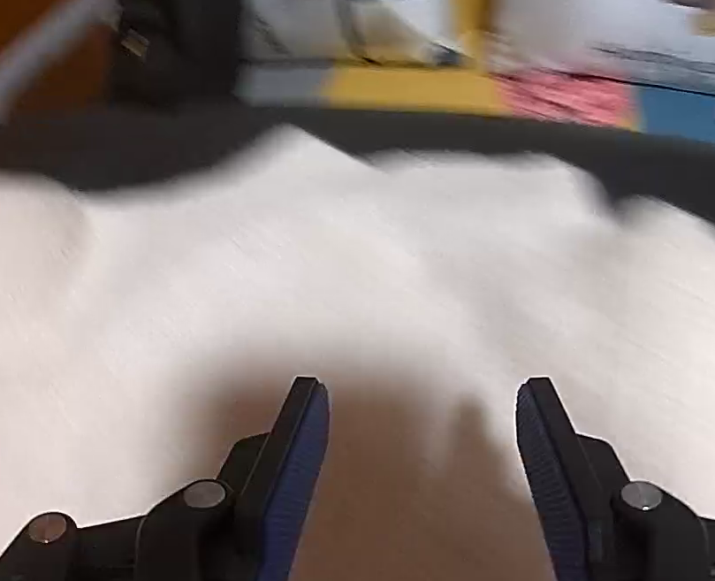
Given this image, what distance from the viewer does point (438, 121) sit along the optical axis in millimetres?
309

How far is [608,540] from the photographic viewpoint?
0.071 metres

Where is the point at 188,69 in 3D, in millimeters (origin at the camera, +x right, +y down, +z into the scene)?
(-210, -260, 601)

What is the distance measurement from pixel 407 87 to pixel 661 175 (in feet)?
1.512

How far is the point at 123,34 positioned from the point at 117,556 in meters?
0.819

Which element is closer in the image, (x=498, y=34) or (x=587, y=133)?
(x=587, y=133)

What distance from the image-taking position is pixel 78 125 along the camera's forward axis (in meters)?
0.412

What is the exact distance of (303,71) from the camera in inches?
28.46

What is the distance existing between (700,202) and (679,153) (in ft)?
0.128

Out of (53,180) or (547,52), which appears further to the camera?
(547,52)

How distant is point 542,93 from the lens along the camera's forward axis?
582 millimetres

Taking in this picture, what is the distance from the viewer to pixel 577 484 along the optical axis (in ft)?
0.275

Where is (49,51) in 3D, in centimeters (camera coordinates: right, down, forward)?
(-45.9, -33.0, 64.8)

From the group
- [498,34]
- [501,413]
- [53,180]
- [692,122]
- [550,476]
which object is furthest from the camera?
[498,34]

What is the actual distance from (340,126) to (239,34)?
1.340 feet

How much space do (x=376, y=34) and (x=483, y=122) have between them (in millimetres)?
409

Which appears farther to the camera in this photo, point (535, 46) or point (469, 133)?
point (535, 46)

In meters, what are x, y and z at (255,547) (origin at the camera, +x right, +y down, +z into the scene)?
(-0.016, 0.039, 0.076)

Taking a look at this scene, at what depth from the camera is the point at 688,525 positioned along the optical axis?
0.218 ft

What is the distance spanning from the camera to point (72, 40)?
2.236 feet

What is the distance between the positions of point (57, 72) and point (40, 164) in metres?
0.399

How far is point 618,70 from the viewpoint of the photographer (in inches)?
21.71

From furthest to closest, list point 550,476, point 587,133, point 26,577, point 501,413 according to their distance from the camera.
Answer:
point 587,133 → point 501,413 → point 550,476 → point 26,577
